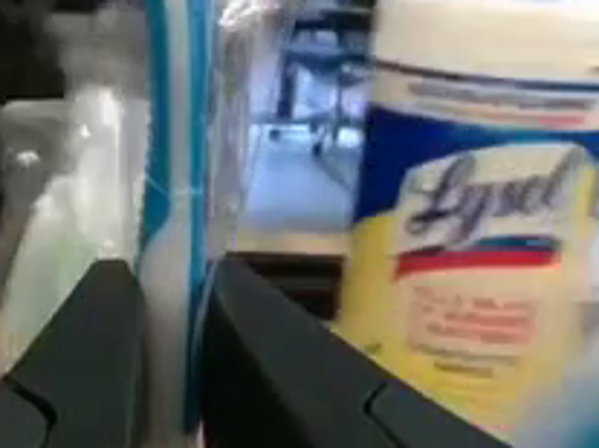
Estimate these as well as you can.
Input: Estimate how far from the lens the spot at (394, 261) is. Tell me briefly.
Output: About 42.6cm from the camera.
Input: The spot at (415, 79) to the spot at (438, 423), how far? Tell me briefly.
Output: Close to 34.6cm.
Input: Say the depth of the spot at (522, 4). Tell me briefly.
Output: Roughly 40.1cm from the viewpoint.
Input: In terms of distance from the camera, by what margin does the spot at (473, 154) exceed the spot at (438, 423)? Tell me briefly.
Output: The spot at (473, 154) sits 32.9cm further back.
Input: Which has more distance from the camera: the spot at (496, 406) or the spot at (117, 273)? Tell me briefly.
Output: My answer is the spot at (496, 406).
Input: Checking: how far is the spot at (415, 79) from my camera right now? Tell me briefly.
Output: Approximately 40.9cm.
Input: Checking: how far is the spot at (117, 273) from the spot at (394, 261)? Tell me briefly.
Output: My estimate is 33.2cm.
